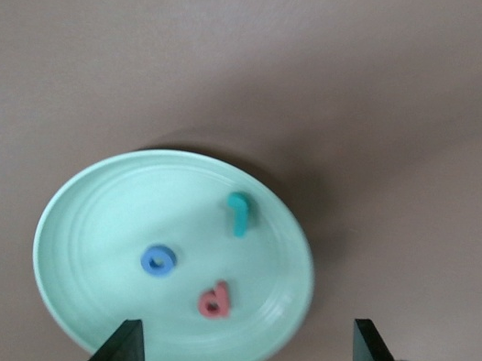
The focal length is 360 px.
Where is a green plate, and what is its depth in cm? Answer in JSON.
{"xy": [136, 202], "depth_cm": 25.5}
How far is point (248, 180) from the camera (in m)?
0.230
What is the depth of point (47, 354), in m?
0.311
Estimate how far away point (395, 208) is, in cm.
26.8
